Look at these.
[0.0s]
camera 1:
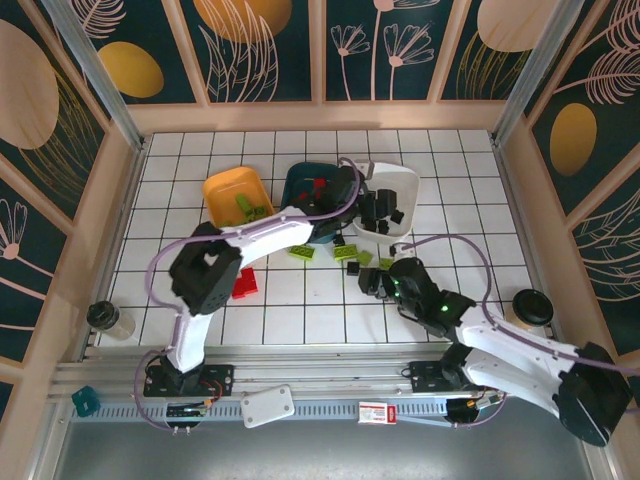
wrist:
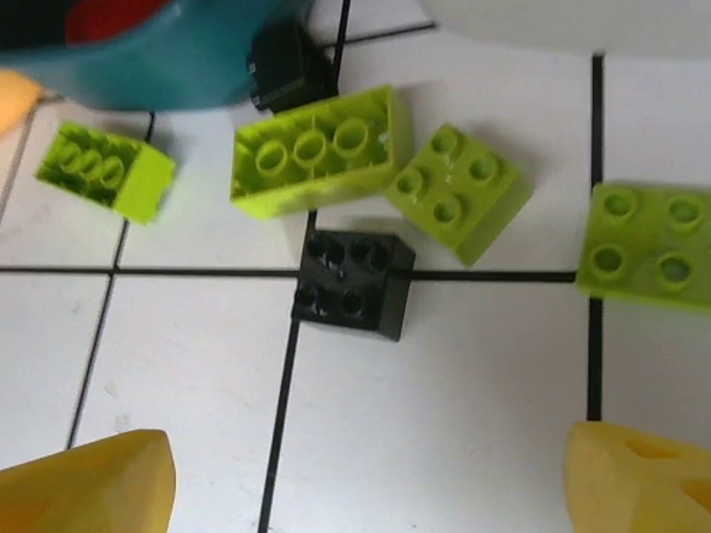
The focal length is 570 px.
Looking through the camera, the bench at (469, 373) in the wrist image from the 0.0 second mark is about 0.174 metres away.
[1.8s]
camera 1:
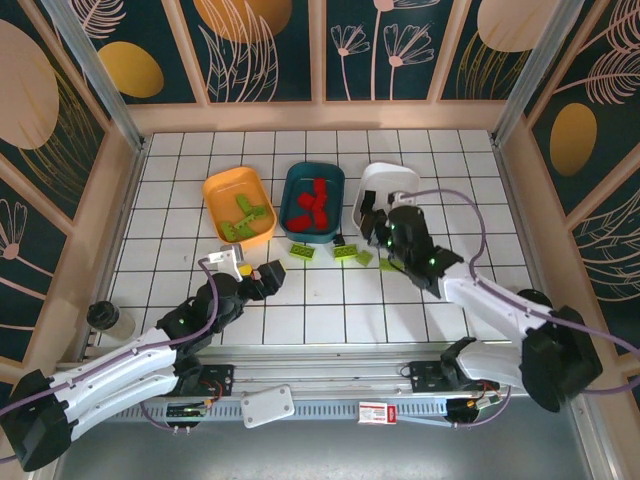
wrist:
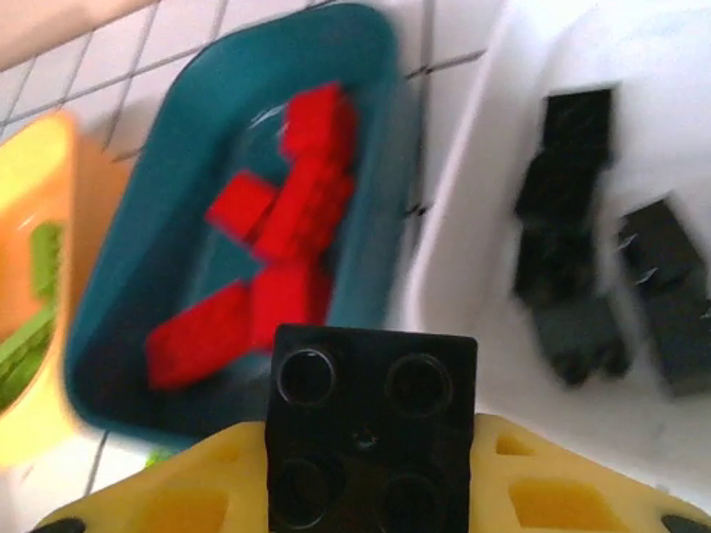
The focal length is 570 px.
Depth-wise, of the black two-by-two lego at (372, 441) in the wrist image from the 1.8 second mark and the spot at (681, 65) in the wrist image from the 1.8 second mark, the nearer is the black two-by-two lego at (372, 441) in the wrist image from the 1.8 second mark.
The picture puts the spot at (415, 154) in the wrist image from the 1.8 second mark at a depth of 0.306 metres.
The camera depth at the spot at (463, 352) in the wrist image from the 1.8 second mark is 0.082 metres.
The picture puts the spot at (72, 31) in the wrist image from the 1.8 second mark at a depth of 0.624 metres.
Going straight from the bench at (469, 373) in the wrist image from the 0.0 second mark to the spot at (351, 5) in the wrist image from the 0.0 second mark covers 0.161 metres.
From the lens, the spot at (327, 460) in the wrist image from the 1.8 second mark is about 0.083 metres away.
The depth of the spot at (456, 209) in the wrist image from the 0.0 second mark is 0.165 metres.
